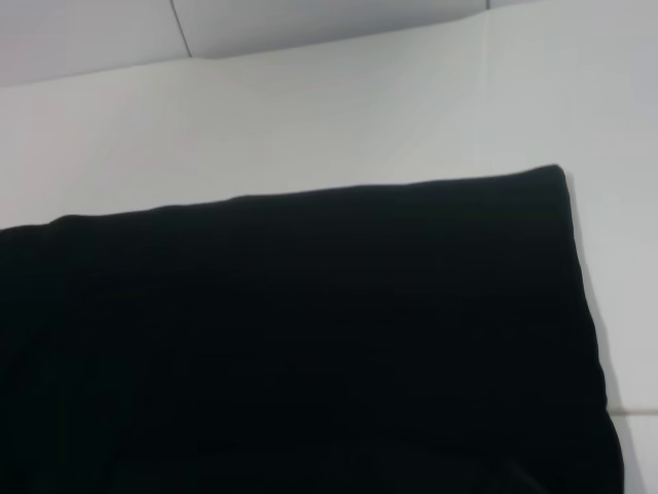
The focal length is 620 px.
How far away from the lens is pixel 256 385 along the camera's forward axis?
1.131 ft

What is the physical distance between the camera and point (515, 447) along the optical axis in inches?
11.12

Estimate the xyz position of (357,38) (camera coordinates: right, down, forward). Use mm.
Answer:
(27, -253, 753)

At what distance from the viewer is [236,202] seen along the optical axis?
0.51m

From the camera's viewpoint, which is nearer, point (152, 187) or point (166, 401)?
point (166, 401)

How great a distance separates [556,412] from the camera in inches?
11.50

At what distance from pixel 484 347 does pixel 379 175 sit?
20.8 cm

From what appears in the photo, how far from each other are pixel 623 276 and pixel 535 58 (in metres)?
0.33

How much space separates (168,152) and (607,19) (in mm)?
469

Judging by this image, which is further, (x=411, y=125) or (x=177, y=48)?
(x=177, y=48)

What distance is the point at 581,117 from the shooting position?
1.665 feet

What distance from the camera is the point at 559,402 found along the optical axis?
296 mm

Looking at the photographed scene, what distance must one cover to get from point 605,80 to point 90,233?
0.46 m

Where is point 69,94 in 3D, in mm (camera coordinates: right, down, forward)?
(-359, -209, 849)

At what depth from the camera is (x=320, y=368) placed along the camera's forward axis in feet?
1.13

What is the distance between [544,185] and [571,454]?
21.6 centimetres

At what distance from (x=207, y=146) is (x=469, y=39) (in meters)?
0.31

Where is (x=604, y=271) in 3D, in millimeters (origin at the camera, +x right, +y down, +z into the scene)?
(156, 13, 363)

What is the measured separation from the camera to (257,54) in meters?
0.79

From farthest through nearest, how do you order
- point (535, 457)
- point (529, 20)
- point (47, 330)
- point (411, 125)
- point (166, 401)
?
point (529, 20) → point (411, 125) → point (47, 330) → point (166, 401) → point (535, 457)

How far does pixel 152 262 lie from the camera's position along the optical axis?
0.47 metres

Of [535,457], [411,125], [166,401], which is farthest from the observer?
[411,125]

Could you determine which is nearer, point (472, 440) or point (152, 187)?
point (472, 440)
